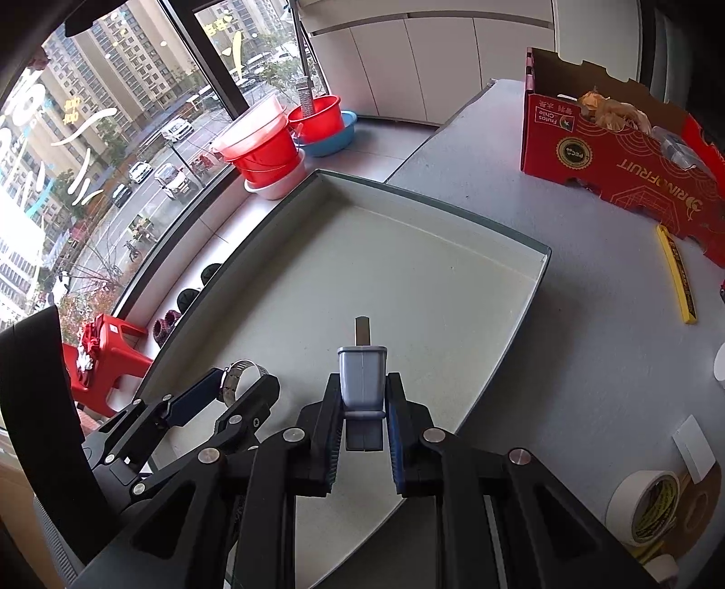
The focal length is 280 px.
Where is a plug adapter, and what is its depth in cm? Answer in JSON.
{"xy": [362, 380], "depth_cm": 9.0}
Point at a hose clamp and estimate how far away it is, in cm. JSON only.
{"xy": [238, 369], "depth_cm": 17.7}
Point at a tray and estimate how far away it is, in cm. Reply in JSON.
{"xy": [435, 204], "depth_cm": 17.5}
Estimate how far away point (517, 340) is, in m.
0.154
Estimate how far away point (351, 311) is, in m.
0.190
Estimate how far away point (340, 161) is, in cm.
118.6
